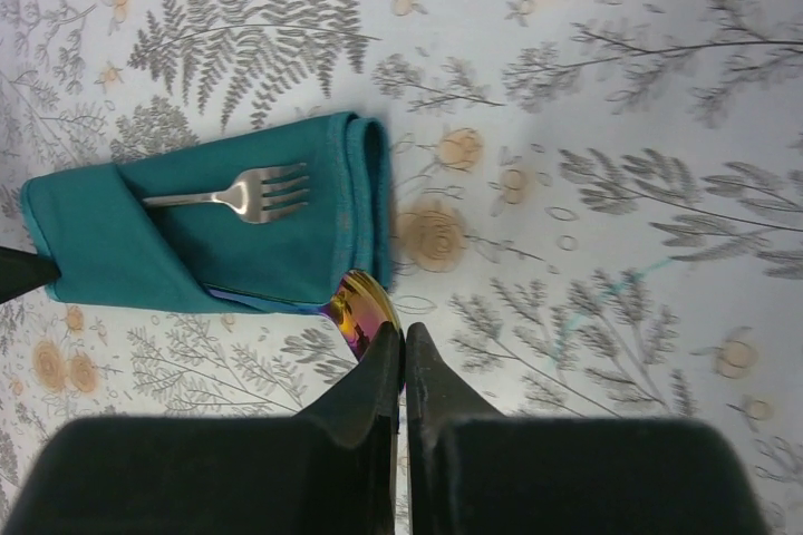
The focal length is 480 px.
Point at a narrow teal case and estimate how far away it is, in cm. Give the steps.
Pixel: (136, 255)
Opposite edges: (199, 146), (233, 311)
Size in the image = √((233 - 199)² + (311 - 146)²) = 168 px
True size ≈ 8.6 cm
Depth = focal length · true size / size in the image = 480 · 8.6 / 168 = 24.6 cm
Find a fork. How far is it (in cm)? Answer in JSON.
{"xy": [258, 197], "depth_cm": 22.6}
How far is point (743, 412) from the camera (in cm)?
16.8
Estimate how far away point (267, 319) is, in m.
0.255
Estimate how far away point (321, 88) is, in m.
0.222
